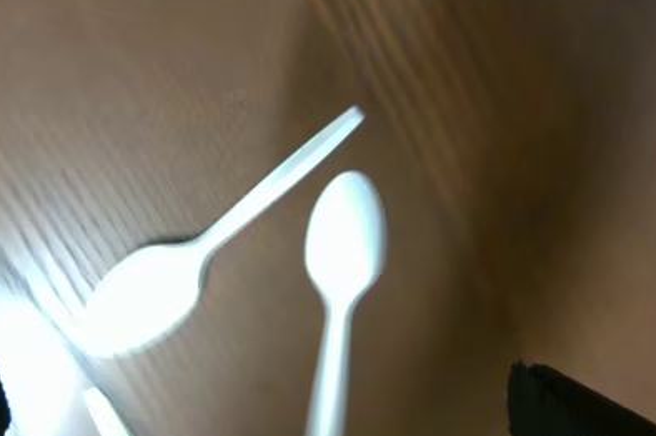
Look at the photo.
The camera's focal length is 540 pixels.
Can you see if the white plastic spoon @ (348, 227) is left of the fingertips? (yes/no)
No
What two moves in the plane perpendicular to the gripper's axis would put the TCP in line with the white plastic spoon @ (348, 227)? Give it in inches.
1.9 in to the right and 2.2 in down
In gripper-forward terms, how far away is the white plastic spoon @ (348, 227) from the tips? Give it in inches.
6.4 in
